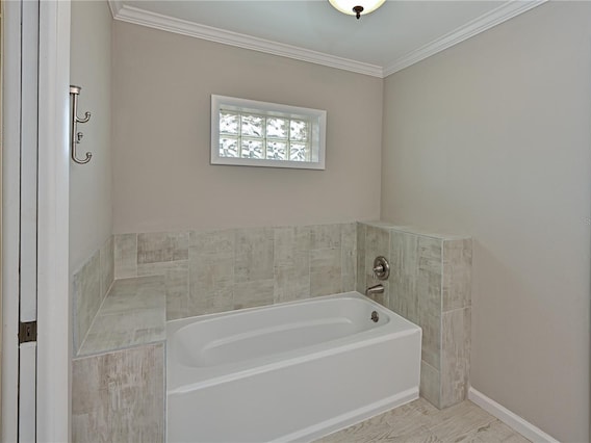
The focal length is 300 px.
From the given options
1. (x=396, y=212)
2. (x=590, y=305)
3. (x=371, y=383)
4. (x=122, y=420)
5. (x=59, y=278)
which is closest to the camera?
(x=59, y=278)

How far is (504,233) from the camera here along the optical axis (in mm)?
1887

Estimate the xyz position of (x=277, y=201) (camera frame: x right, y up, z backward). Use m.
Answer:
(-0.15, 0.17, -2.50)

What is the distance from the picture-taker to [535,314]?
68.3 inches

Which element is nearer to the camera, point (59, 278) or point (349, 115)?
point (59, 278)

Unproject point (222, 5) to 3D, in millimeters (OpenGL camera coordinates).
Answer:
(-465, 1365, -1887)

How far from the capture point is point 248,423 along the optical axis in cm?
156

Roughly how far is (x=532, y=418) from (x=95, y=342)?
233 cm

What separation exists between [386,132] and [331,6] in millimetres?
1273

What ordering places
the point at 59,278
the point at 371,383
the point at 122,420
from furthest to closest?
the point at 371,383 → the point at 122,420 → the point at 59,278

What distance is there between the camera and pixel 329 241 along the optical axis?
2727mm

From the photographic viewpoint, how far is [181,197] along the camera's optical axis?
2.18 metres

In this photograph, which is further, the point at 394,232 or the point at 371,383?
the point at 394,232

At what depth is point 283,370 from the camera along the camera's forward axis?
5.36 feet

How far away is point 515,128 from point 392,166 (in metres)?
1.06

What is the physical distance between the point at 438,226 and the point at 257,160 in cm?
149

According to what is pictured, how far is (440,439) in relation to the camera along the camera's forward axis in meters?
1.73

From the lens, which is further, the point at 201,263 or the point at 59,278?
the point at 201,263

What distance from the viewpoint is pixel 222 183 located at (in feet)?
7.55

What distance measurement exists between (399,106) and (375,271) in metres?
1.49

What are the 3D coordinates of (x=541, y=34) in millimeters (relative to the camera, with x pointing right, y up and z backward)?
(1367, 1039, -1704)

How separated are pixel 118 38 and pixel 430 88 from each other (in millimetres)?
2281

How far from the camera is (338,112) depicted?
271 centimetres
